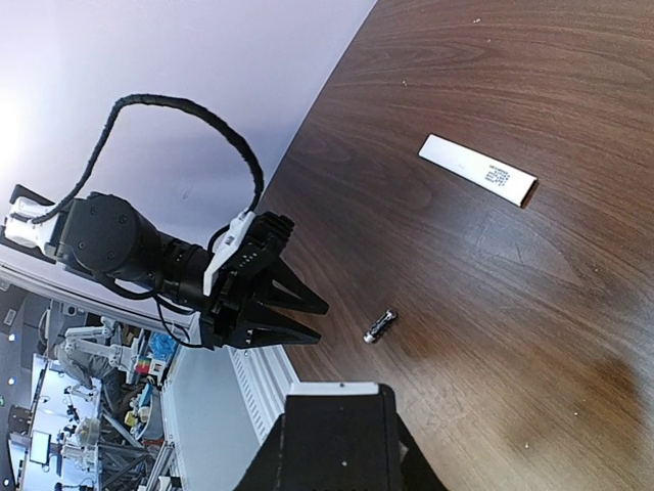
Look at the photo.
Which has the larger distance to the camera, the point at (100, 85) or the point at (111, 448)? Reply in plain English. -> The point at (111, 448) lies farther out.
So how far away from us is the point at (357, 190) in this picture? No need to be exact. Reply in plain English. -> I'd say 18 inches.
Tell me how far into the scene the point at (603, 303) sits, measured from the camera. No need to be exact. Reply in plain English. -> Depth: 7 inches.
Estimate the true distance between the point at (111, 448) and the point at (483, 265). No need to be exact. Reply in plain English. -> Roughly 147 inches in a straight line.
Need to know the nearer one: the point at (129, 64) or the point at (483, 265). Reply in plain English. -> Closer: the point at (483, 265)
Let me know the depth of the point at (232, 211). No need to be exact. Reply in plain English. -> It's 30 inches away.
